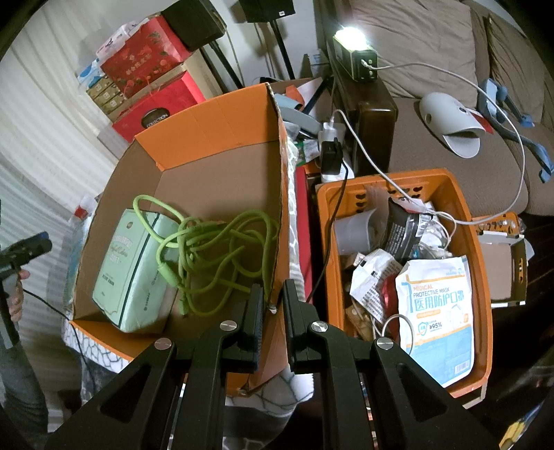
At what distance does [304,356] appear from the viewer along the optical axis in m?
0.07

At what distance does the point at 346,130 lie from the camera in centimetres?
40.8

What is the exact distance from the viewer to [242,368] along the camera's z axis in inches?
2.62

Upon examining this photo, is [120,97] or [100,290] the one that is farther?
[120,97]

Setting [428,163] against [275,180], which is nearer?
[275,180]

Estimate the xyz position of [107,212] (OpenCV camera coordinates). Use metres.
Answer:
(-0.240, -0.025, 0.249)

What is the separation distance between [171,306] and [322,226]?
0.23m

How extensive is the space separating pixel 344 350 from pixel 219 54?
0.89 m

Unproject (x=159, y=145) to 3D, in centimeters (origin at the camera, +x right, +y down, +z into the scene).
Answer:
(-18.6, -14.0, 30.4)

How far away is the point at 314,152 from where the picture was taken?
0.47 metres

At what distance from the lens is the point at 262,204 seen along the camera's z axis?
0.25 metres

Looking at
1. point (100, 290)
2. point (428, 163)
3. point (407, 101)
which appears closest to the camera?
point (100, 290)

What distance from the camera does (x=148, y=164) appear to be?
1.053ft

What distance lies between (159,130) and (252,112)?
0.15 metres

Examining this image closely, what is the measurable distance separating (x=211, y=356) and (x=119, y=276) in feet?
0.68

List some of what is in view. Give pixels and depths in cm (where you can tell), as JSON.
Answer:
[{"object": "sofa", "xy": [452, 66]}, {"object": "orange plastic basket", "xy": [464, 215]}, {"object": "bright lamp", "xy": [353, 38]}, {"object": "pale green tissue pack", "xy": [128, 270], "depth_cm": 20.1}, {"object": "tangled green cable", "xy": [215, 249]}, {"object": "orange cardboard box", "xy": [208, 114], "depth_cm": 26.1}]

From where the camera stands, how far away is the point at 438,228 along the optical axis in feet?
0.85

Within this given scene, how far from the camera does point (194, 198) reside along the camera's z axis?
0.29 m
